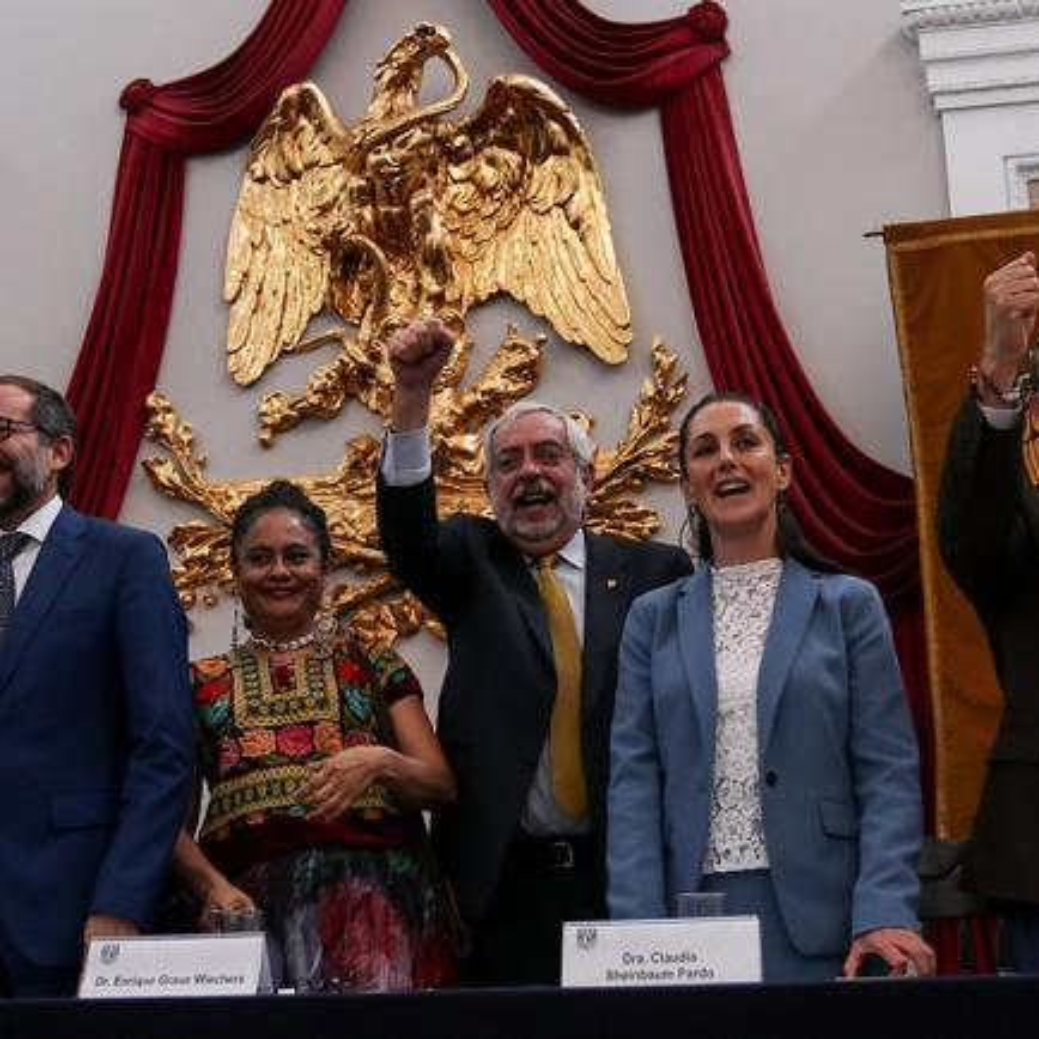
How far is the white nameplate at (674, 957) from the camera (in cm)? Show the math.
Edges: (562, 957), (761, 949)
Real span ≈ 18.2 cm
Apparent span = sqrt((761 - 562)^2 + (957 - 949)^2) = 199 px
Focal length ≈ 1940 px
Depth = focal length * real span / apparent span = 1940 * 18.2 / 199 = 177.4 cm
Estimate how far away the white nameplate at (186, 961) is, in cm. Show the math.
Edges: (82, 968), (268, 965)
Real span ≈ 18.0 cm
Apparent span = sqrt((268 - 82)^2 + (968 - 965)^2) = 186 px
Depth = focal length * real span / apparent span = 1940 * 18.0 / 186 = 187.7 cm
